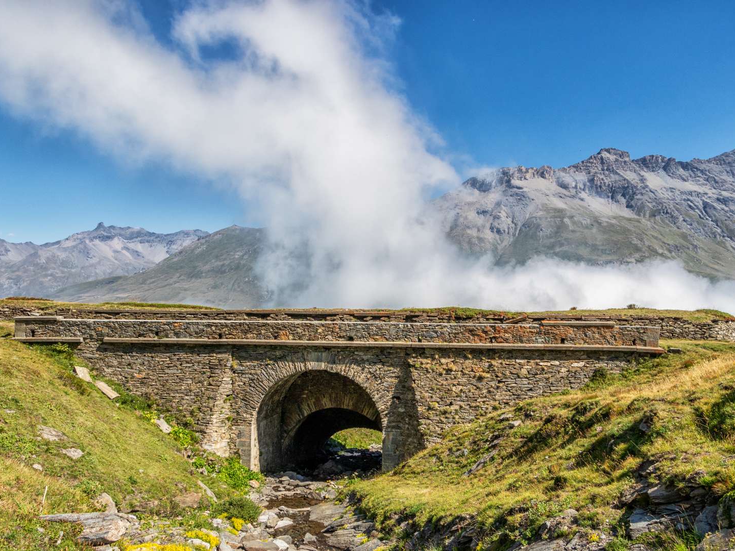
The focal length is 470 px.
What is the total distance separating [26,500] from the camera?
11146 millimetres

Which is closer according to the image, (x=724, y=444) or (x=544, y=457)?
(x=724, y=444)

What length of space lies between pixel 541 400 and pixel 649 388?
185 inches

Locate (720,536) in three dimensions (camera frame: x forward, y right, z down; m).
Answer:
(6.47, 4.97, 3.68)

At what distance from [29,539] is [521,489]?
433 inches

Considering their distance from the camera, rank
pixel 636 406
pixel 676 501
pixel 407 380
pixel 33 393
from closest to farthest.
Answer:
pixel 676 501, pixel 636 406, pixel 33 393, pixel 407 380

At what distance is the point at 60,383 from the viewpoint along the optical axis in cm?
1985

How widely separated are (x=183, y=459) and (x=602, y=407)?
16389 millimetres

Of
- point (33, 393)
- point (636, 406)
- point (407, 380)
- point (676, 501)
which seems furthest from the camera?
point (407, 380)

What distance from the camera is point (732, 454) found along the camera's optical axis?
8352 mm

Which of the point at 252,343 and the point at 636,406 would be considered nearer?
the point at 636,406

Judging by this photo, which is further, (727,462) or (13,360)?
(13,360)

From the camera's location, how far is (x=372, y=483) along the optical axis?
2038cm

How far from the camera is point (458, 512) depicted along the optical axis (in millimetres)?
12010

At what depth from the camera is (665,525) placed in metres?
7.45

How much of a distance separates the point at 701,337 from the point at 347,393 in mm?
19290

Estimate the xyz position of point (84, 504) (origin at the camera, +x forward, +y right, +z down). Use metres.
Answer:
(12.47, -7.41, 6.02)

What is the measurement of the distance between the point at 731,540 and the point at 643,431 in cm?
505

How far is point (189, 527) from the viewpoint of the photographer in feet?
45.5

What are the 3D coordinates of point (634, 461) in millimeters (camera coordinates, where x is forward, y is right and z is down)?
(10013, 5785, 4043)

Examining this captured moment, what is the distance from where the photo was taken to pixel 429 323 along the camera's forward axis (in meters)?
22.5

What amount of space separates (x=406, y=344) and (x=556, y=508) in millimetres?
12665

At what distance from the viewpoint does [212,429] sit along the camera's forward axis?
73.8ft
